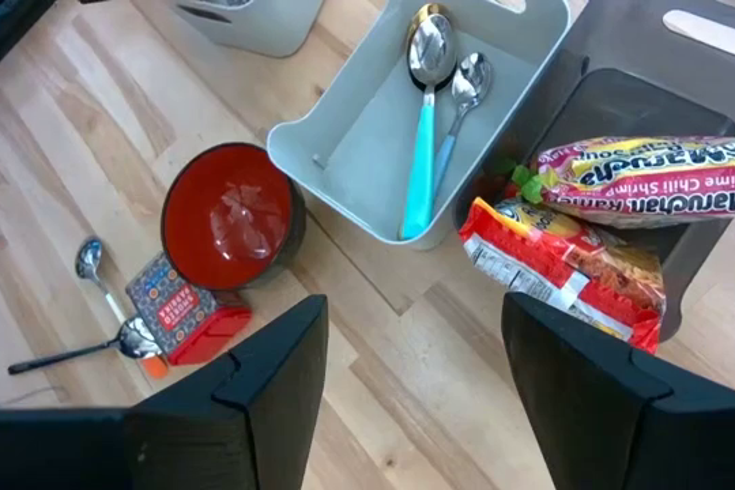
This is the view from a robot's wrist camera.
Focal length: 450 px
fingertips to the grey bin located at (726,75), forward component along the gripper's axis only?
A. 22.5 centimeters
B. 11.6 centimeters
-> A
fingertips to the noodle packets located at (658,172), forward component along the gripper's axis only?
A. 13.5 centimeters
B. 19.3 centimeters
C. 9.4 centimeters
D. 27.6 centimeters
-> A
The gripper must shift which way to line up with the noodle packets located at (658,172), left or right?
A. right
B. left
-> A
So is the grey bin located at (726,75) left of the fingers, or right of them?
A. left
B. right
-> B
